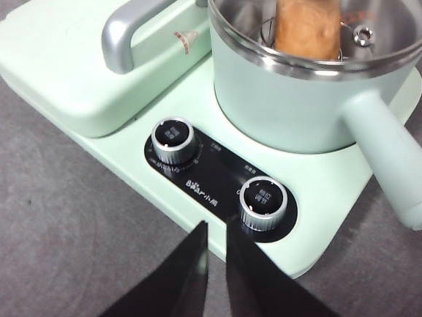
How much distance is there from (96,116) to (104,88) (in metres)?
0.024

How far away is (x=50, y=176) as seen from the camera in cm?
32.7

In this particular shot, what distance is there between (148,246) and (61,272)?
0.073 m

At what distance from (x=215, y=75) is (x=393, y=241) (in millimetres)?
204

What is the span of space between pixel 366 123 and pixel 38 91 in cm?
25.1

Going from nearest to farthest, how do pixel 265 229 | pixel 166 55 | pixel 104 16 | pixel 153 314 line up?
pixel 153 314
pixel 265 229
pixel 166 55
pixel 104 16

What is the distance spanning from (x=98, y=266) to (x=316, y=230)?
0.178 meters

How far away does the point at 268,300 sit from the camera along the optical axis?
72 mm

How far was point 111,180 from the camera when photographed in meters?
0.321

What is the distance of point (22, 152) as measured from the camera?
344mm

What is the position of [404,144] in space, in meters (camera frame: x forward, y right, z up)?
(0.186, 0.109, 0.008)

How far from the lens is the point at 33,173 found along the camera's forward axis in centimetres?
33.0

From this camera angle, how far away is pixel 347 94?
0.672ft

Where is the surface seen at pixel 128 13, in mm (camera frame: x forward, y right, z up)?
(251, -63, 111)

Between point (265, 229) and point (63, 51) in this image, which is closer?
point (265, 229)

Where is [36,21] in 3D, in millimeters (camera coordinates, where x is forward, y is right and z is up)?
(313, -165, 130)

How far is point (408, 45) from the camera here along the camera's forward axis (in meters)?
0.229

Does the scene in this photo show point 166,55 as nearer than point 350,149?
No

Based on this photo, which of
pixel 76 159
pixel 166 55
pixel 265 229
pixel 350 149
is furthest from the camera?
pixel 76 159

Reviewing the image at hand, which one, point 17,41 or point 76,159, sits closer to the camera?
point 17,41

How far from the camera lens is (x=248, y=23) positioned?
27.6 centimetres

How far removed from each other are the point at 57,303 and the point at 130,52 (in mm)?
206

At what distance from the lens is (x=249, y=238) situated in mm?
104
